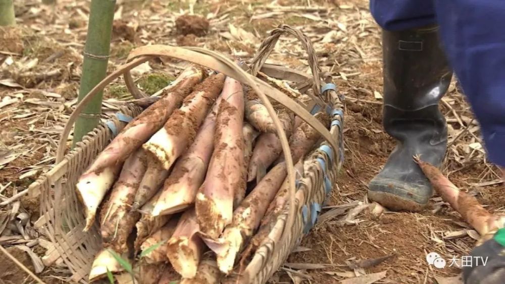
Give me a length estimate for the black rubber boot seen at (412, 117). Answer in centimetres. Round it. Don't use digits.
thirty-five centimetres

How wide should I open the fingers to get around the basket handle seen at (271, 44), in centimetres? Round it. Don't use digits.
twelve centimetres

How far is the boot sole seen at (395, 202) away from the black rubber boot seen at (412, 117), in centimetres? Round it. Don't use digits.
eighteen centimetres

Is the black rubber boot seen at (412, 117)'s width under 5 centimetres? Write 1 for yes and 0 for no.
0

